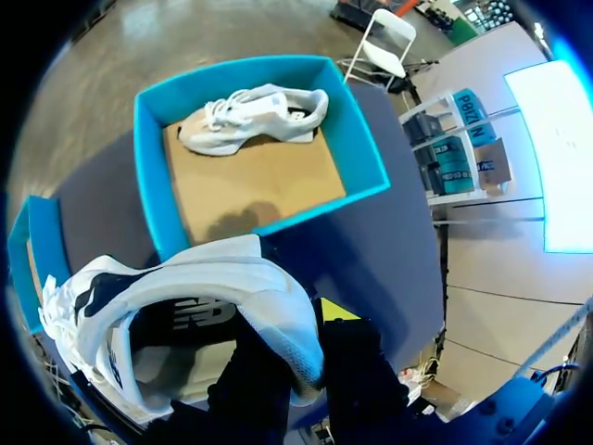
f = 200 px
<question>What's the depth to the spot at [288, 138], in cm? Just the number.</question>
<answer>37.6</answer>
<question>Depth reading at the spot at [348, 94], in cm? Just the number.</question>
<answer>29.7</answer>
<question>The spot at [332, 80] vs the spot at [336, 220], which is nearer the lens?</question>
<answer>spot at [332, 80]</answer>
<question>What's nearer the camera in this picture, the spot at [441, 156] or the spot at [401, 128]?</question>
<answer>spot at [401, 128]</answer>
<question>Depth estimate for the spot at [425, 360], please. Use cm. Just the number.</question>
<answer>174.2</answer>
